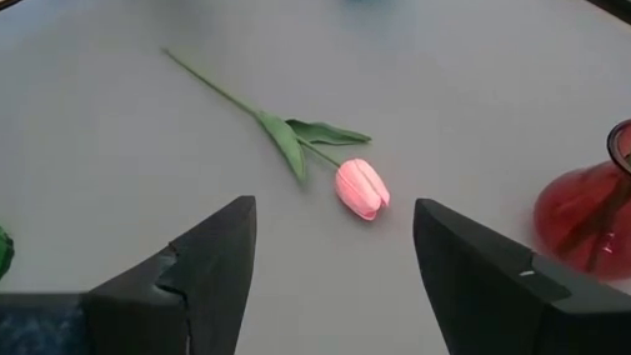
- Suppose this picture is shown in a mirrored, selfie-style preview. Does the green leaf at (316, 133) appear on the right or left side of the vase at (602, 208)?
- right
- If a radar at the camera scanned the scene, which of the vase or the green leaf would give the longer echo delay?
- the green leaf
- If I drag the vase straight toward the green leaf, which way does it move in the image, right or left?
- left
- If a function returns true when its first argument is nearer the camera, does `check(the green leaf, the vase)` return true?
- no
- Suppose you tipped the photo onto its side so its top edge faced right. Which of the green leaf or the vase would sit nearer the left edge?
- the vase
